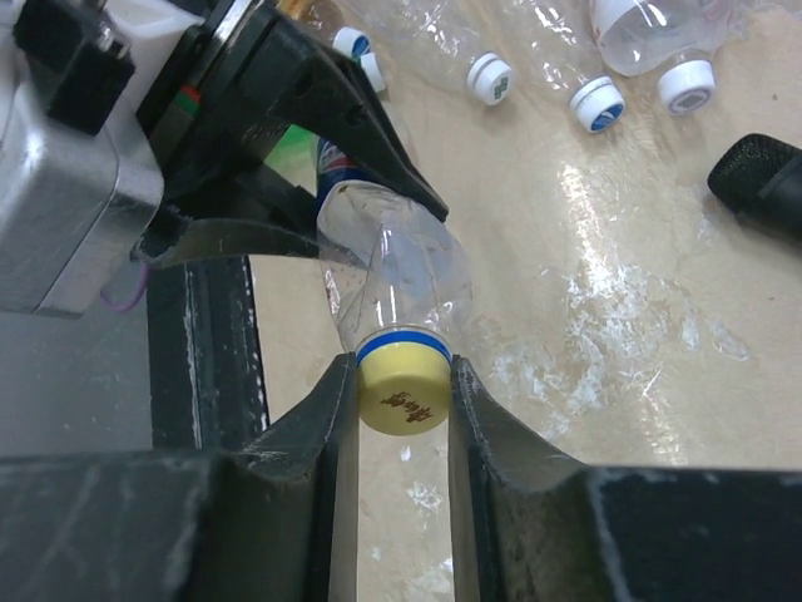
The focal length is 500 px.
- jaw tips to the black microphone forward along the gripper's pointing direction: 15.2cm.
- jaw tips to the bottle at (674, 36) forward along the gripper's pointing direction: 25.8cm.
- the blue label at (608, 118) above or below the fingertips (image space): Above.
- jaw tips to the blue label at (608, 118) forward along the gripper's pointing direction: 23.7cm.
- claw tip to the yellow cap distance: 1.8cm.
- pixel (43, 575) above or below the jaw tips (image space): Below.
